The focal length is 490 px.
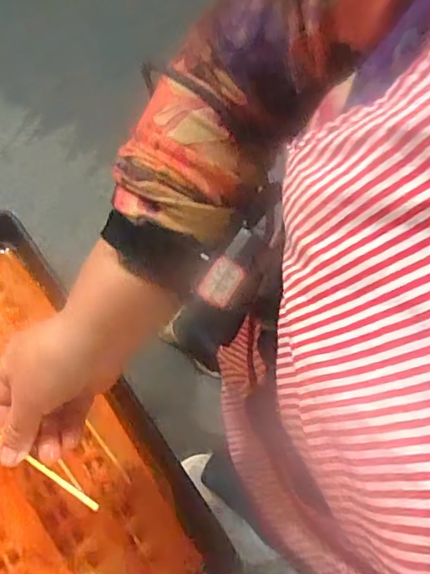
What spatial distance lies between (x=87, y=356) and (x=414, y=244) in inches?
7.76

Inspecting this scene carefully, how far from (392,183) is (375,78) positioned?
0.046 meters

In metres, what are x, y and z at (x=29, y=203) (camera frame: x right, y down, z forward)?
(-0.620, -0.285, 1.511)

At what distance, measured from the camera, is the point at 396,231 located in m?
0.210

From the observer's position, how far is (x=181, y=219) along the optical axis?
30.4 cm

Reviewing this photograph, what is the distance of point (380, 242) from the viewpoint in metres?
0.217

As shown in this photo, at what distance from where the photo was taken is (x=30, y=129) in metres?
1.469

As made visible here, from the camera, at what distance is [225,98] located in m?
0.292

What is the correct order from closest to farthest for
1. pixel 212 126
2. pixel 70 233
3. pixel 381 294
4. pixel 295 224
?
pixel 381 294
pixel 295 224
pixel 212 126
pixel 70 233

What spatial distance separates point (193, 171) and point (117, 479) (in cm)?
30.1

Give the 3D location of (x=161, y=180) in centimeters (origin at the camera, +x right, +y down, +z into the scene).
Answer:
(-3.5, -6.7, 29.4)

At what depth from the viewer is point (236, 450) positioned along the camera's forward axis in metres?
0.456

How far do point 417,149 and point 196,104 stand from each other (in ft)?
0.472

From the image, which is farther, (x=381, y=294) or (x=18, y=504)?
(x=18, y=504)

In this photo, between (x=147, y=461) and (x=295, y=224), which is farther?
(x=147, y=461)

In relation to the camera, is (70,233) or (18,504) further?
(70,233)

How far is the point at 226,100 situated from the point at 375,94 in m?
0.106

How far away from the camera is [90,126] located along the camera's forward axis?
1565 mm

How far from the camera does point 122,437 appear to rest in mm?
472

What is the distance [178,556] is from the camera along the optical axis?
1.488ft

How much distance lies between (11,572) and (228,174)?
0.370m

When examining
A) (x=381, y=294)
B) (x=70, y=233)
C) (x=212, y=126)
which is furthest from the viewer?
(x=70, y=233)

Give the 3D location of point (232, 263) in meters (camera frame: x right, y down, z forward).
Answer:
(0.006, -0.018, 0.313)
